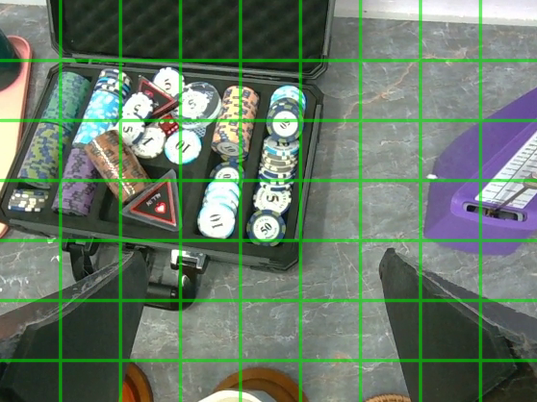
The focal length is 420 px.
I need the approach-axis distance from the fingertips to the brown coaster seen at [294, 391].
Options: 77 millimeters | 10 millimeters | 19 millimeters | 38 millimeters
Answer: 38 millimeters
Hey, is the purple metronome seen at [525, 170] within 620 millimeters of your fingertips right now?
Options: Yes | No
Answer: Yes
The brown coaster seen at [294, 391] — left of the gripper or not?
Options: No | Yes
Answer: No
